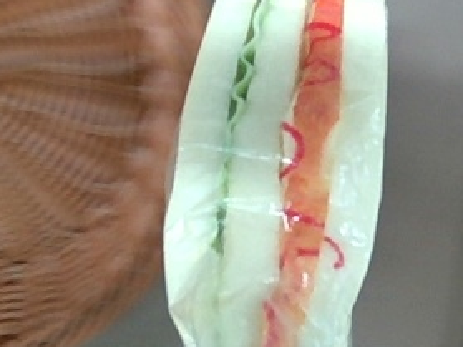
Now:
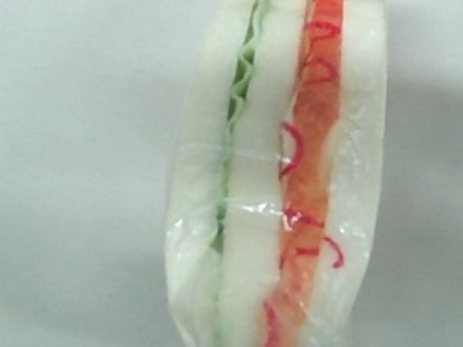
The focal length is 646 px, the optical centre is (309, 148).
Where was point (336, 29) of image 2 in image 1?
moved
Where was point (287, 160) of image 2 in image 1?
moved
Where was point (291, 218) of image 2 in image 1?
moved
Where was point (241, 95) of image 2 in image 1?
moved
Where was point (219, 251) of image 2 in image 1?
moved
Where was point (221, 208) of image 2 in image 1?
moved
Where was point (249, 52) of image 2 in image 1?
moved
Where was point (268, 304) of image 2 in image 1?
moved
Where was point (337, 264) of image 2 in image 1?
moved
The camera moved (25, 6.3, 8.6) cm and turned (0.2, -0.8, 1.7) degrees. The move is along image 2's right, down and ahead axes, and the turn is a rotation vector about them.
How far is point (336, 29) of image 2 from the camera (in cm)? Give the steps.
In image 1: it moved, so can't triangulate
Depth by eye ~ 16.4 cm
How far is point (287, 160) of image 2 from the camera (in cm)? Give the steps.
In image 1: it moved, so can't triangulate
Depth by eye ~ 14.7 cm
